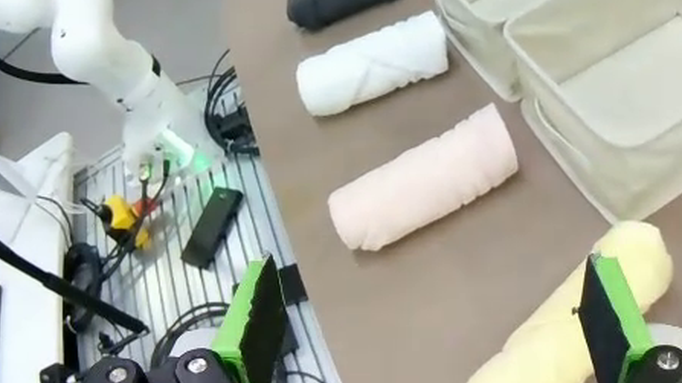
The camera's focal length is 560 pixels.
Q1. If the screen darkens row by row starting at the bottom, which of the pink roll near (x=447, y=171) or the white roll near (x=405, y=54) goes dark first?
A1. the pink roll

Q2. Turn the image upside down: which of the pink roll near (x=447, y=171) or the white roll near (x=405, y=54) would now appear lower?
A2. the white roll

